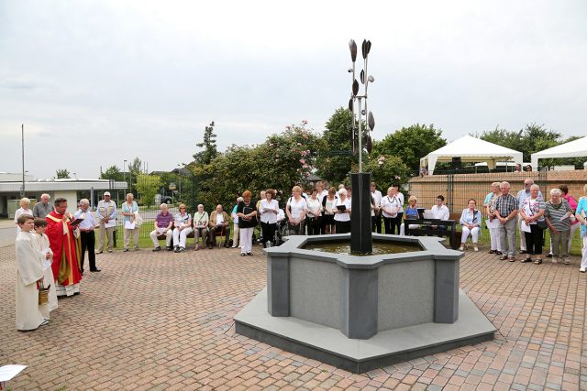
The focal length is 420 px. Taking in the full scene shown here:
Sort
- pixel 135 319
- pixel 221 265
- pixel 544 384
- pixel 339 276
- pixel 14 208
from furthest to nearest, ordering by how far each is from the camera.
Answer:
pixel 14 208
pixel 221 265
pixel 135 319
pixel 339 276
pixel 544 384

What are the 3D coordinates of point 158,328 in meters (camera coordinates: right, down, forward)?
(-1.97, 1.94, 6.10)

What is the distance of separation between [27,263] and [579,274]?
34.2 ft

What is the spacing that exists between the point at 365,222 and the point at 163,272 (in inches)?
229

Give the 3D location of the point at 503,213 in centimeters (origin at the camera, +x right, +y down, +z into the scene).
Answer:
(555, 48, 1105)

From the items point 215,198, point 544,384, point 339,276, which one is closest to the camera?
point 544,384

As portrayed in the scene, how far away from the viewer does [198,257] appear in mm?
12180

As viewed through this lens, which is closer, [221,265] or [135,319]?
[135,319]

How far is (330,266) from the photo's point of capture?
209 inches

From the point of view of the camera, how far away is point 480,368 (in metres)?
4.57

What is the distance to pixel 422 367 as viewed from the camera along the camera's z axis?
15.2ft

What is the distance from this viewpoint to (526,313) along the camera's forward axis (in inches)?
252

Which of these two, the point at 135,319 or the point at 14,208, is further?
the point at 14,208

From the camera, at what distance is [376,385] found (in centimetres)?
426

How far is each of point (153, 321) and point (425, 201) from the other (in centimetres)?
1618

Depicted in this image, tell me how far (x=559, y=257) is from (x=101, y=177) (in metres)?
75.7

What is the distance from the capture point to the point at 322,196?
12.9 metres

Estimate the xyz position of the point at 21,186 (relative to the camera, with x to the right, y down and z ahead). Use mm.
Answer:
(-30646, -1034, 47250)

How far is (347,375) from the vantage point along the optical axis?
448cm

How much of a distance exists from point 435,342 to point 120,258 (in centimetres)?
993

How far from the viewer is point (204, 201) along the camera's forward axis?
1753 cm

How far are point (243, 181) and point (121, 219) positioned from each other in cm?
1352

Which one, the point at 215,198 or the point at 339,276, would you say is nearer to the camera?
the point at 339,276
